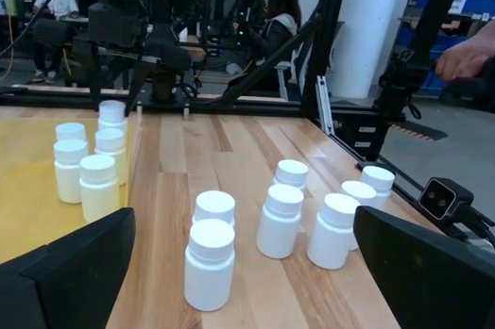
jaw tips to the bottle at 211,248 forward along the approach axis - 10 cm
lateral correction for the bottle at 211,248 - left
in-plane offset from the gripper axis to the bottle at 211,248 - left by 2 cm / down by 8 cm
